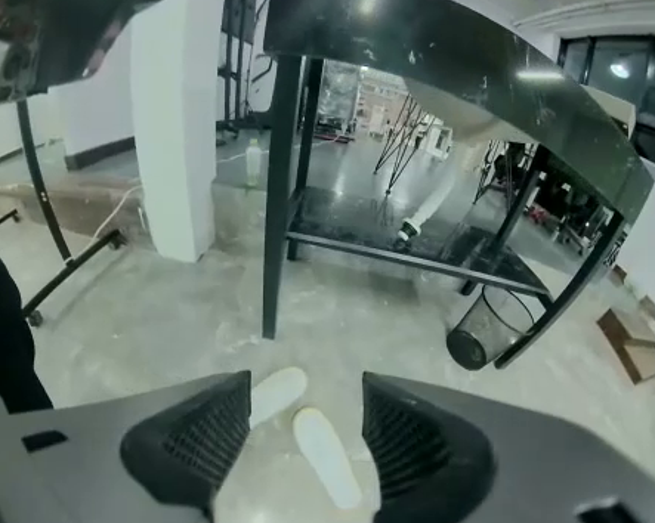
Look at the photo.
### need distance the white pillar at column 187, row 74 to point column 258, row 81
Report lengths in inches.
About 109.5 in

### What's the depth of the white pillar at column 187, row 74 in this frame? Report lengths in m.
About 0.480 m

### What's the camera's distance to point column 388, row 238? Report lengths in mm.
About 660 mm

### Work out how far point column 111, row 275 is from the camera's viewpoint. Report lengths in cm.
About 68.2 cm

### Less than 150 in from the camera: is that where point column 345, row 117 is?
Yes

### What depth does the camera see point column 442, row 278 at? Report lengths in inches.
About 45.7 in

